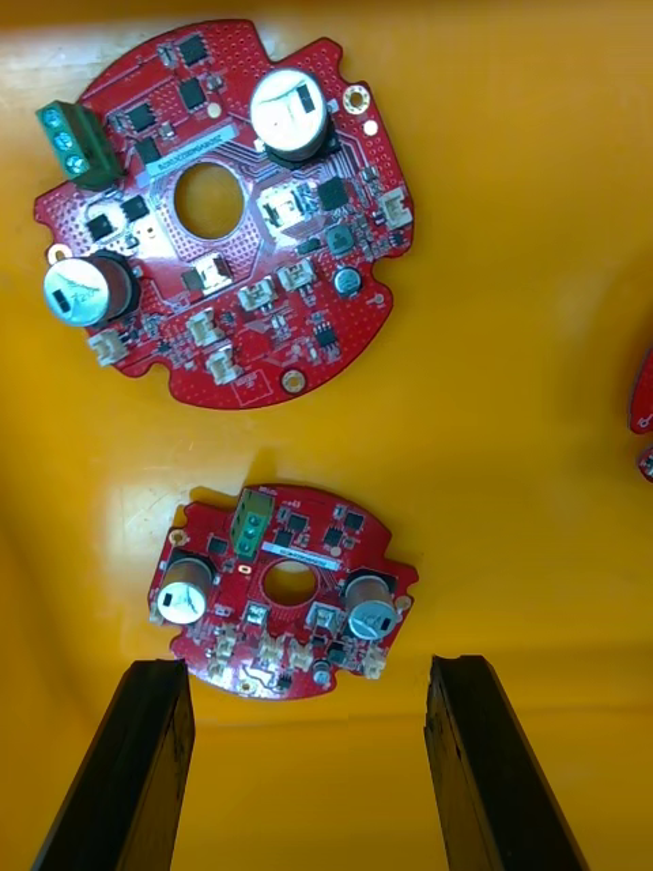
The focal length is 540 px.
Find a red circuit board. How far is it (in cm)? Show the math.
Location: (159, 249)
Edge pixels: (144, 44), (324, 381)
Span in the image = √((324 − 144)² + (381 − 44)²) = 382 px
Actual span ≈ 9.0 cm
Depth = focal length × actual span / span in the image = 540 × 9.0 / 382 = 12.7 cm
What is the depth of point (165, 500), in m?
0.183
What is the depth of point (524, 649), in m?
0.217
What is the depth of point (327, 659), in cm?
19.8
